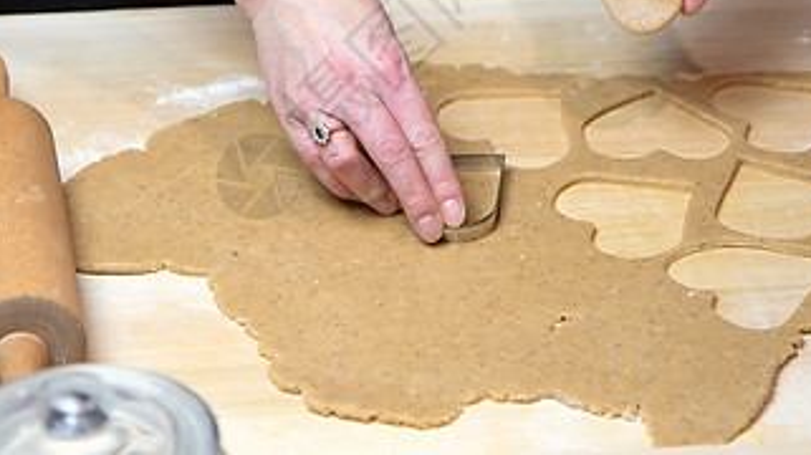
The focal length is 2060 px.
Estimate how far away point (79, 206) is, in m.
1.269
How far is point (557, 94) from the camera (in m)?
1.394
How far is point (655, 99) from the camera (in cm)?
139.0
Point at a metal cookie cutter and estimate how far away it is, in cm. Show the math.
Pixel: (478, 195)
Edge pixels: (468, 241), (483, 155)
Span in the image = sqrt((483 - 468)**2 + (241 - 155)**2) = 87 px
Physical span ~ 5.4 cm
Distance from the camera = focal length * physical span / span in the image = 2060 * 5.4 / 87 = 127.9 cm
